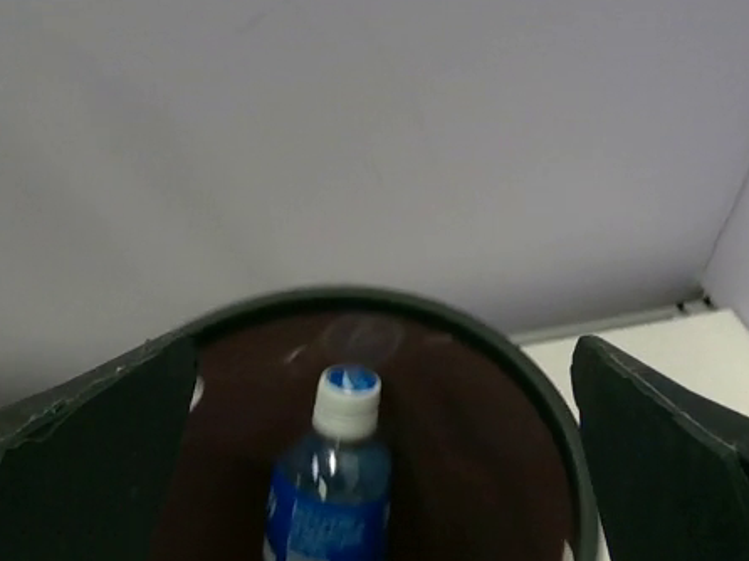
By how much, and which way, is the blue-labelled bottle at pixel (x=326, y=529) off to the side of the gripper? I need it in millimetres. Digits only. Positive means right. -29
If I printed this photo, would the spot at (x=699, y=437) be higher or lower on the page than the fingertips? lower
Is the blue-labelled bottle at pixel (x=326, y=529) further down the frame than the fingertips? yes
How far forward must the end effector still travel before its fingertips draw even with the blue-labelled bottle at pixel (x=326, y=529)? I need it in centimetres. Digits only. 1.5
